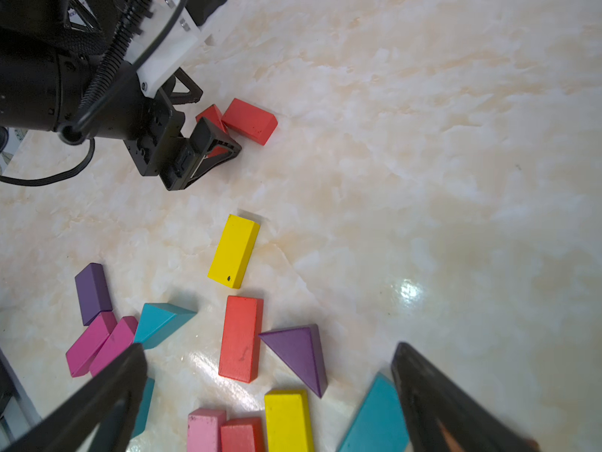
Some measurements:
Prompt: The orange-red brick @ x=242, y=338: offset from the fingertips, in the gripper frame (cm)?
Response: left by 2.3 cm, down by 9.0 cm, forward by 8.2 cm

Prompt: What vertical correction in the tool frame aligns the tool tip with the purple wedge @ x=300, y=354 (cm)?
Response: down by 7.1 cm

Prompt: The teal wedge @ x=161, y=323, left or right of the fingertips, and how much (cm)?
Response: left by 9.8 cm

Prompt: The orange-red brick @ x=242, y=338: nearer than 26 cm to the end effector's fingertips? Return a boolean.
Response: true

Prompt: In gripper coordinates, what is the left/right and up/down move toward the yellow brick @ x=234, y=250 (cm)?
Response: left by 3.3 cm, down by 4.3 cm

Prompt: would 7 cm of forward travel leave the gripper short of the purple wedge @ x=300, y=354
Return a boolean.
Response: false

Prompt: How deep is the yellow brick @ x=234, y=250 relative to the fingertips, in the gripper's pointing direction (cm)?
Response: 13.5 cm

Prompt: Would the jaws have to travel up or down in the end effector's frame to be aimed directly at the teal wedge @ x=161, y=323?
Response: down

